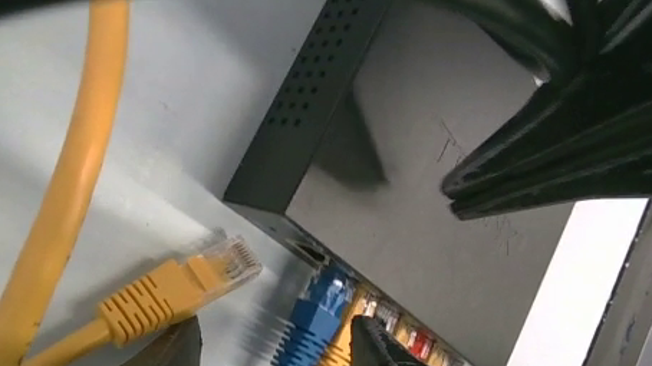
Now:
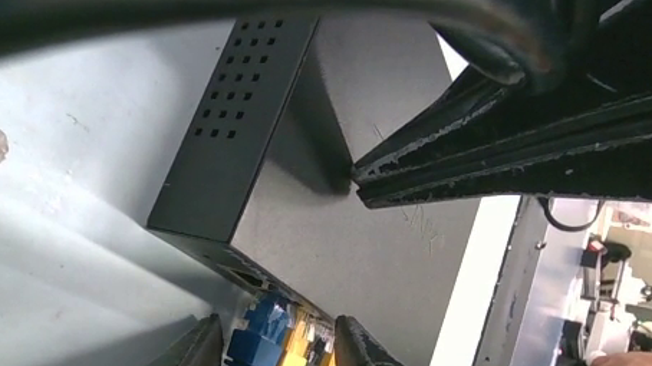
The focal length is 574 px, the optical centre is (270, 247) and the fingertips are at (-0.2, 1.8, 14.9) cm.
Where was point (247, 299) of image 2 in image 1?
[312, 273]
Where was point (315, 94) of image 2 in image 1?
[375, 88]
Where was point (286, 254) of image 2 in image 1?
[341, 230]
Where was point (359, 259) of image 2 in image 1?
[422, 246]
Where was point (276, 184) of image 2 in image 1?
[333, 165]
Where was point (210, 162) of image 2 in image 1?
[277, 146]
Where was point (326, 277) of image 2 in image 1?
[384, 259]
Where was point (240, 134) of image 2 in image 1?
[304, 122]
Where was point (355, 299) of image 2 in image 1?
[416, 286]
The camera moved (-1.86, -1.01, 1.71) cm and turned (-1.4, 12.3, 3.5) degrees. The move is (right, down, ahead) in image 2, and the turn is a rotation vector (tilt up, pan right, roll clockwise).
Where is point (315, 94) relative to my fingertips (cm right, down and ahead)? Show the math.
In image 1: (375, 88)
Lens distortion: small
With the camera's turn undone = (375, 88) rotated by (1.4, -12.3, -3.5) degrees = (241, 73)
Shift in x = 241 - 315 = -74 px
Pixels from centre = 241 - 270 = -29 px
Depth = (focal length * move right - pixels from centre * move ahead) / shift = (574 * (-1.86) - (-29) * 1.71) / (-74) = (-1067.64 - (-49.59)) / (-74) = -1018.05 / (-74) = 13.8 cm
Right of the camera = (x - centre x) * depth / focal length = (315 - 270) * 13.8 / 574 = 1.1 cm
Down from the camera = (y - centre y) * depth / focal length = (94 - 247) * 13.8 / 574 = -3.7 cm
Offset = (right, down, depth) - fingertips = (1.1, -3.7, 13.8) - (-0.2, 1.8, 14.9) = (1.3, -5.5, -1.1) cm
If I closed now, would that point be between the fingertips? no
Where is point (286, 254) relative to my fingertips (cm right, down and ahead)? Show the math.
In image 1: (341, 230)
Lens distortion: small
With the camera's turn undone = (341, 230) rotated by (1.4, -12.3, -3.5) degrees = (216, 215)
Shift in x = 216 - 286 = -70 px
Pixels from centre = 216 - 270 = -54 px
Depth = (focal length * move right - pixels from centre * move ahead) / shift = (574 * (-1.86) - (-54) * 1.71) / (-70) = (-1067.64 - (-92.34)) / (-70) = -975.3 / (-70) = 13.9 cm
Right of the camera = (x - centre x) * depth / focal length = (286 - 270) * 13.9 / 574 = 0.4 cm
Down from the camera = (y - centre y) * depth / focal length = (254 - 247) * 13.9 / 574 = 0.2 cm
Offset = (right, down, depth) - fingertips = (0.4, 0.2, 13.9) - (-0.2, 1.8, 14.9) = (0.6, -1.6, -1.0) cm
If I closed now, would that point be between the fingertips? maybe
